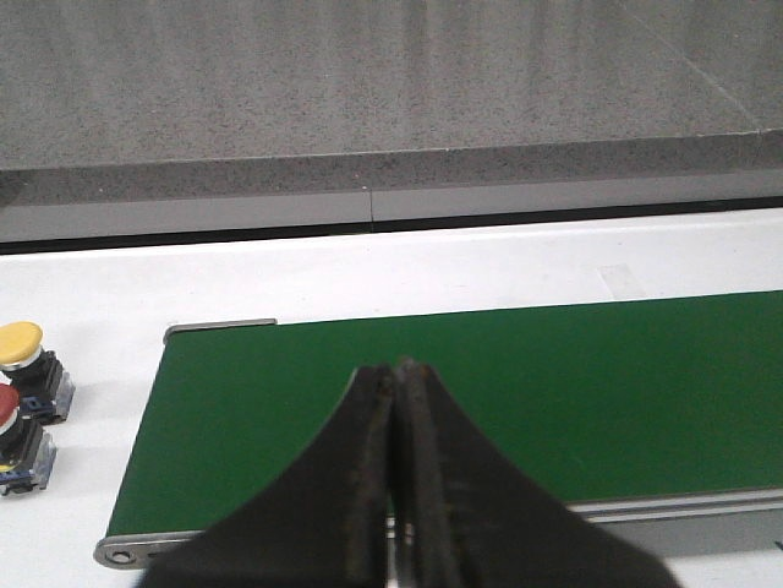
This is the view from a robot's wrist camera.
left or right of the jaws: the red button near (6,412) My answer: left.
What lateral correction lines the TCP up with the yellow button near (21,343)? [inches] 9.8 in to the left.
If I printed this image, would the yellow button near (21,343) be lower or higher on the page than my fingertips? The yellow button near (21,343) is higher in the image.
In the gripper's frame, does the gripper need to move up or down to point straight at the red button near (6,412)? It's down.
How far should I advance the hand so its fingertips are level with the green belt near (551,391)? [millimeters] Estimated 229 mm.
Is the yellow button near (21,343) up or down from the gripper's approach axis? Shift down.
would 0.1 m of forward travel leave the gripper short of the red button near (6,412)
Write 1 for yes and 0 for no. 1
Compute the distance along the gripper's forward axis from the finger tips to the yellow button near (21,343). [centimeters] That'd be 27.7 cm.
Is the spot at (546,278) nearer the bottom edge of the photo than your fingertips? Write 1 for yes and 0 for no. 0.
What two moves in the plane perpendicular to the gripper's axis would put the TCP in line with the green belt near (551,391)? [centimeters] It's 10.3 cm to the right and 13.3 cm down in the gripper's frame.
